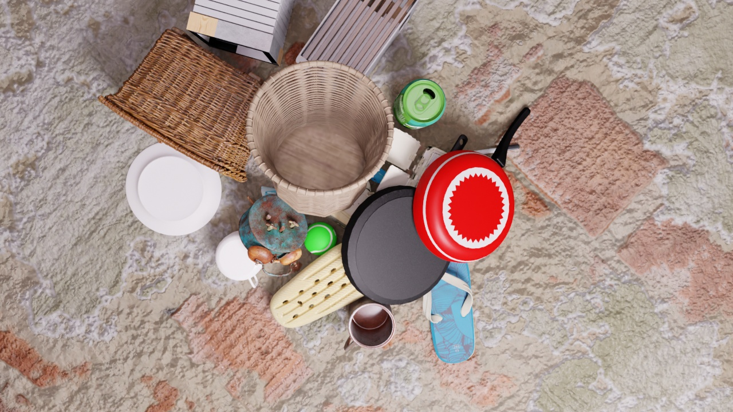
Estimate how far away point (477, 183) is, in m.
0.951
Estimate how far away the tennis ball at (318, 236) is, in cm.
103.5
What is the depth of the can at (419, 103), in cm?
97.3
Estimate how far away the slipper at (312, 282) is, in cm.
103.9
